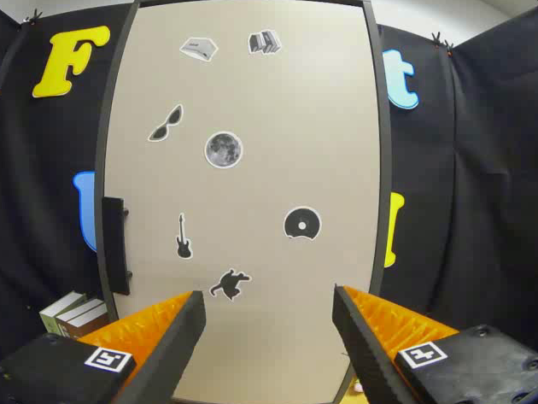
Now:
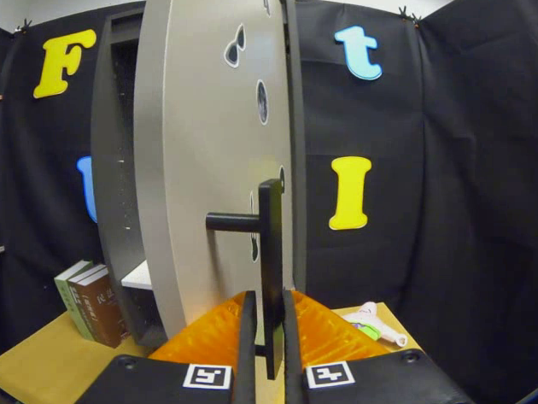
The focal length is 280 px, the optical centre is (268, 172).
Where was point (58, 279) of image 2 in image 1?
[44, 314]
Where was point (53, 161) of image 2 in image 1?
[46, 172]
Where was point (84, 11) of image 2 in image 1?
[99, 6]
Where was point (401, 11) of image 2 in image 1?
[435, 37]
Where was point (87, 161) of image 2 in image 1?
[88, 177]
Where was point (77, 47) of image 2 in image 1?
[87, 44]
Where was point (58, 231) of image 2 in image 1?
[46, 252]
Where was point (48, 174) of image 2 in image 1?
[39, 186]
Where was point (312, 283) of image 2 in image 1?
hidden
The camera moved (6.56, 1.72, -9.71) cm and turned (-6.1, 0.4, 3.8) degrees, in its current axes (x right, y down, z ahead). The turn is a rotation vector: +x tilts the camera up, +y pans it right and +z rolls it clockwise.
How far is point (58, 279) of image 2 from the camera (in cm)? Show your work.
Same point in image 1: (44, 314)
Lens distortion: too large to triangulate
Depth ≈ 48.5 cm
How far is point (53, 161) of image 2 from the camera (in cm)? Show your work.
Same point in image 1: (46, 172)
Lens distortion: too large to triangulate
Depth ≈ 72.8 cm
